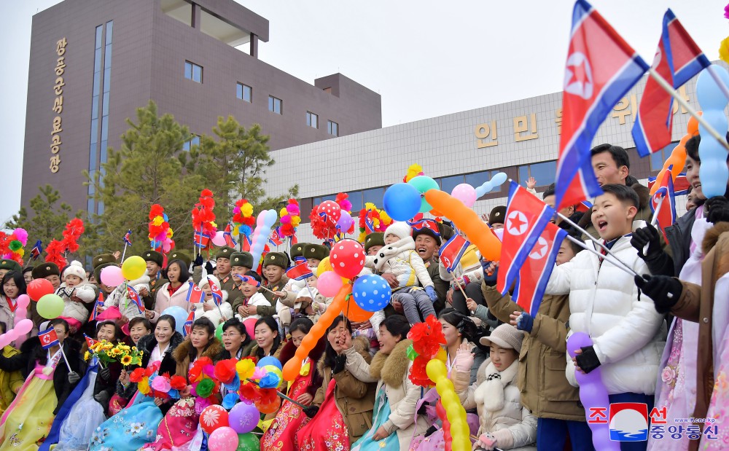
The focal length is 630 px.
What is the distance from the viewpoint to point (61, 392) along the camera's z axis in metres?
6.64

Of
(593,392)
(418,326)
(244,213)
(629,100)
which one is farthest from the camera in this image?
(629,100)

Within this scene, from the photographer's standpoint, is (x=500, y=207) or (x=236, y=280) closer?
(x=500, y=207)

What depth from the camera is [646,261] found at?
2969 mm

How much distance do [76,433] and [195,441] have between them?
1.62m

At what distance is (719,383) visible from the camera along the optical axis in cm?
234

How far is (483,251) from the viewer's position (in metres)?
3.60

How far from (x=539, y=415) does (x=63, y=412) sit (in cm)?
509

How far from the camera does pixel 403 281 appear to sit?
5.34m

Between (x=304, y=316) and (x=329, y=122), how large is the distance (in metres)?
30.6

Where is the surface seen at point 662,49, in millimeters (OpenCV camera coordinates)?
(1258, -742, 2668)

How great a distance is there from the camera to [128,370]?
6.22 m

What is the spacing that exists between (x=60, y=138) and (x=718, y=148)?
1242 inches

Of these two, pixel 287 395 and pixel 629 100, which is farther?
pixel 629 100

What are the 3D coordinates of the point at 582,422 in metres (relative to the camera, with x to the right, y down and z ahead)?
(1.14, 1.04, 3.32)

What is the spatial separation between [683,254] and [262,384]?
3.06 meters

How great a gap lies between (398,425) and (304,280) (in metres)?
2.38

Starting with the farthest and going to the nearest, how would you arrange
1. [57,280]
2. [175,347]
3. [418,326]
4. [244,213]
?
[244,213], [57,280], [175,347], [418,326]

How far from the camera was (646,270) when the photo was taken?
124 inches

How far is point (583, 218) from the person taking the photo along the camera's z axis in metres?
3.75

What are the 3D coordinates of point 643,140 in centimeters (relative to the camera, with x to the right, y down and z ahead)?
(123, -37, 278)

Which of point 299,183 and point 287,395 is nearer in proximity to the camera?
point 287,395

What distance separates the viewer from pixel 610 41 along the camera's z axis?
7.25 feet
